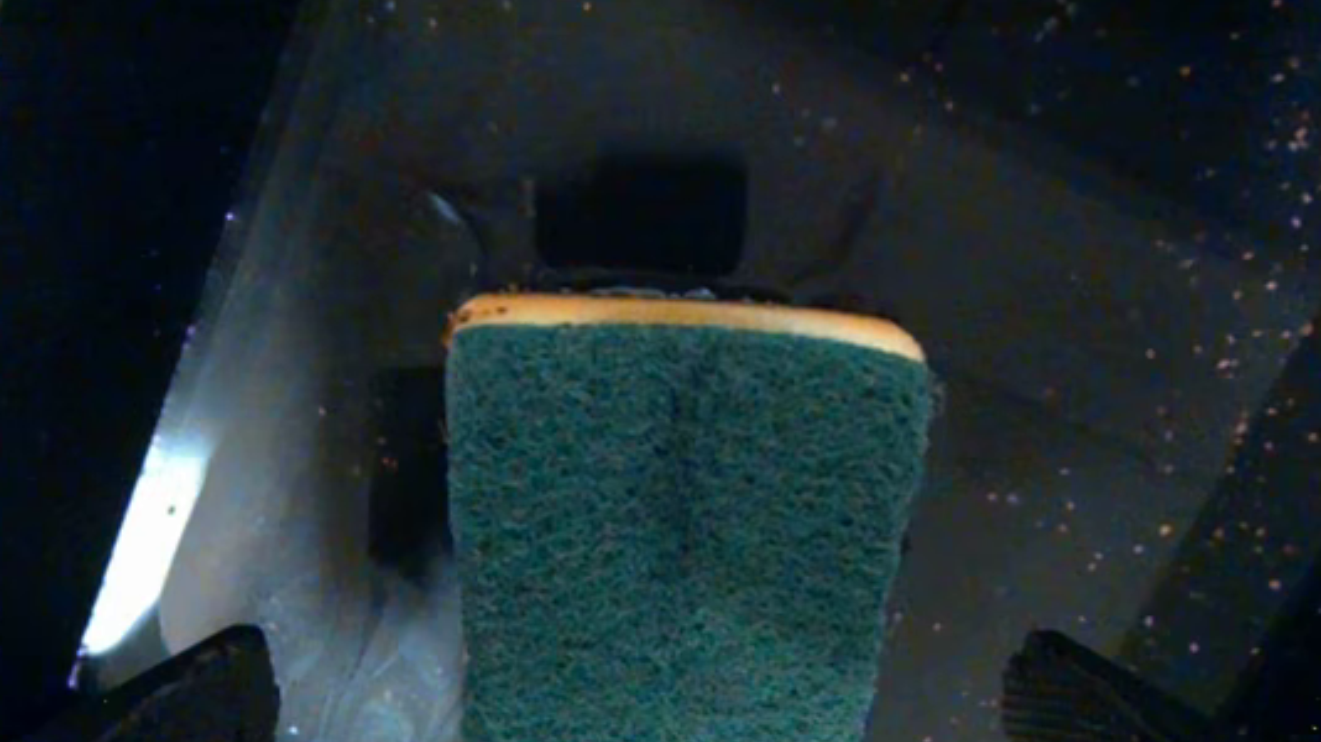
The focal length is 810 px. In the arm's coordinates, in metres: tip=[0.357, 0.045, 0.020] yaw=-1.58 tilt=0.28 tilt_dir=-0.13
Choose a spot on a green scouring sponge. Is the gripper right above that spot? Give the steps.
Green scouring sponge: at (686, 589)
Where the gripper would land: (631, 649)
Error right in the picture ≈ 0.007 m
Error up in the picture ≈ 0.008 m
Picture right, in the arm's axes = (cos(yaw), sin(yaw)) = (cos(-1.58), sin(-1.58)) = (-0.009, -1.000)
Picture up, in the arm's axes = (-sin(yaw), cos(yaw)) = (1.000, -0.009)
Move = error right × picture right + error up × picture up = 0.007 × (-0.009, -1.000) + 0.008 × (1.000, -0.009) = (0.008, -0.007) m
Target = tip + move = (0.357, 0.045) + (0.008, -0.007) = (0.365, 0.038) m
Distance to move = √(0.008² + (-0.007)²) = 0.011 m
Lined up (within 0.02 m)? 0.011 < 0.02, so yes
